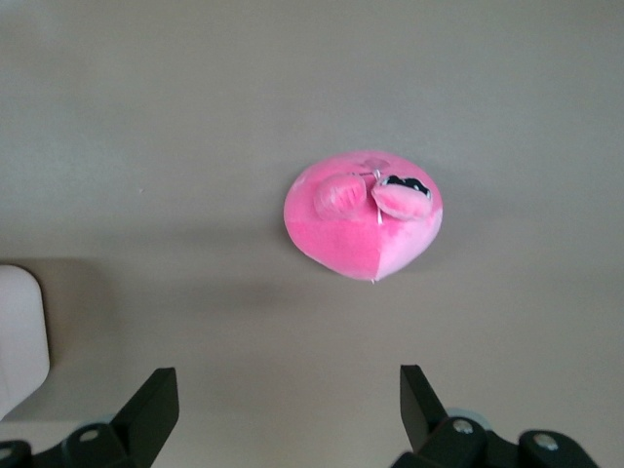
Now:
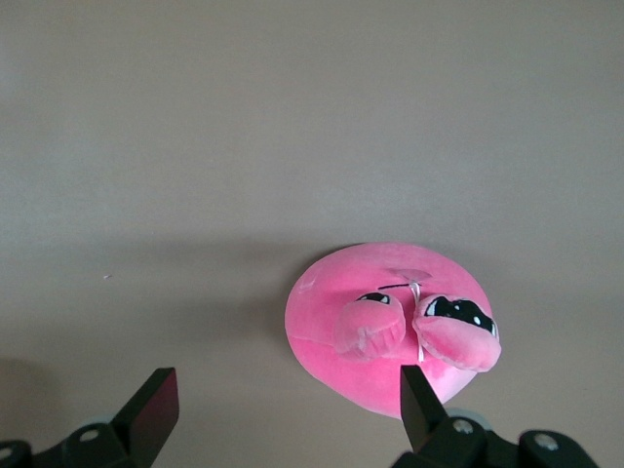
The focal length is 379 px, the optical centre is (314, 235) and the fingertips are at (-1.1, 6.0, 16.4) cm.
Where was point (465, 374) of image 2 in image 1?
[414, 237]
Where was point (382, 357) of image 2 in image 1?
[351, 221]
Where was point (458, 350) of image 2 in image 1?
[400, 203]
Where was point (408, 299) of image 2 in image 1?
[371, 181]
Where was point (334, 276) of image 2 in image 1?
[319, 172]
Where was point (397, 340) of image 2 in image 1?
[358, 199]
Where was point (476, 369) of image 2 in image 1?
[412, 217]
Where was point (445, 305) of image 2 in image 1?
[395, 179]
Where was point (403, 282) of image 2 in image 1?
[369, 171]
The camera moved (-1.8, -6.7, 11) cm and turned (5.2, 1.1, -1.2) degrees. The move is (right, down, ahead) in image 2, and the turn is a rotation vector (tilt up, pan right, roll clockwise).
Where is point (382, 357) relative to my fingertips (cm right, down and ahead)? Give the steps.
Same point in image 1: (351, 221)
Lens distortion: small
With the camera's turn undone = (351, 221) rotated by (-5.2, -1.1, 1.2) degrees = (344, 256)
Shift in y = 256 − 357 = -101 px
Pixels from centre = 256 − 235 = 21 px
Depth = (focal length × move down − pixels from centre × move ahead) / shift = (379 × (-6.7) − 21 × 11) / (-101) = (-2539.3 − 231) / (-101) = -2770.3 / (-101) = 27.4 cm
Right of the camera = (x − centre x) × depth / focal length = (382 − 314) × 27.4 / 379 = 4.9 cm
Down from the camera = (y − centre y) × depth / focal length = (357 − 235) × 27.4 / 379 = 8.8 cm
From the fingertips = (right, down, depth) − fingertips = (4.9, 8.8, 27.4) − (-1.1, 6.0, 16.4) = (6.0, 2.8, 11.0) cm
Between the fingers? no
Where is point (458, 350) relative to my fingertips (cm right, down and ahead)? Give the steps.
Same point in image 1: (400, 203)
Lens distortion: small
With the camera's turn undone = (400, 203) rotated by (-5.2, -1.1, 1.2) degrees = (392, 239)
Shift in y = 239 − 350 = -111 px
Pixels from centre = 239 − 235 = 4 px
Depth = (focal length × move down − pixels from centre × move ahead) / shift = (379 × (-6.7) − 4 × 11) / (-111) = (-2539.3 − 44) / (-111) = -2583.3 / (-111) = 23.3 cm
Right of the camera = (x − centre x) × depth / focal length = (458 − 314) × 23.3 / 379 = 8.9 cm
Down from the camera = (y − centre y) × depth / focal length = (350 − 235) × 23.3 / 379 = 7.1 cm
From the fingertips = (right, down, depth) − fingertips = (8.9, 7.1, 23.3) − (-1.1, 6.0, 16.4) = (10.0, 1.1, 6.9) cm
Between the fingers? no
